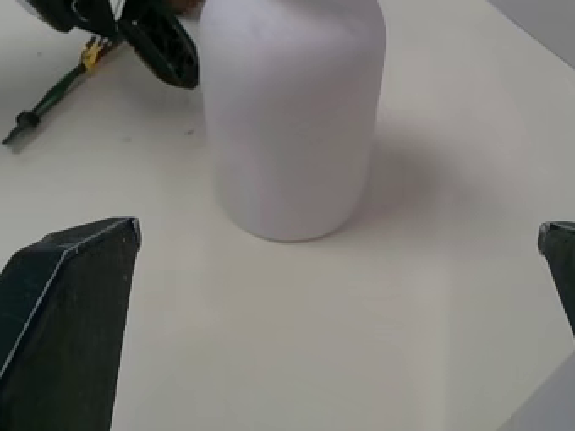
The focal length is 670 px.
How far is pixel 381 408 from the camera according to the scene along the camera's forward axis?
0.274m

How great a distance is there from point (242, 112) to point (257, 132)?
0.011m

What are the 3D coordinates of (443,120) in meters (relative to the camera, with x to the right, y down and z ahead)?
(0.092, -0.056, 0.390)

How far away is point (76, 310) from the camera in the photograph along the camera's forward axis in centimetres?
7.5

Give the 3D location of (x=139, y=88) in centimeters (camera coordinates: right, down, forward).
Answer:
(-8.8, -7.6, 39.3)

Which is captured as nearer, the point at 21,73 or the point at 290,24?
the point at 290,24

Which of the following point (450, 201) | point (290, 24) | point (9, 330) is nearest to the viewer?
point (9, 330)

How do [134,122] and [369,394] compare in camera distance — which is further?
[134,122]

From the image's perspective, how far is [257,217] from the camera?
314mm

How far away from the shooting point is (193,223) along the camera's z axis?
33.1 centimetres

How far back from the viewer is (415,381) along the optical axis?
0.283 metres

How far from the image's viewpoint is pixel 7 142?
1.175 ft

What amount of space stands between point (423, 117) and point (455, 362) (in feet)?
0.521

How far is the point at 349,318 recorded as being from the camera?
0.301 metres

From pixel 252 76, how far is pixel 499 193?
0.166m

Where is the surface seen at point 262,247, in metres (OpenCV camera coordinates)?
(-0.012, 0.015, 0.324)

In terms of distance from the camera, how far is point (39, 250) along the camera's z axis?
7.6cm

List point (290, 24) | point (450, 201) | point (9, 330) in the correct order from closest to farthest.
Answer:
point (9, 330)
point (290, 24)
point (450, 201)

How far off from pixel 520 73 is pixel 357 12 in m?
0.205

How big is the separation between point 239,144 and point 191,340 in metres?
0.087

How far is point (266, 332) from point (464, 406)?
8.8cm

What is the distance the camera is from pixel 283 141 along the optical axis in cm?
27.5

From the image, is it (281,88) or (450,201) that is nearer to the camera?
(281,88)
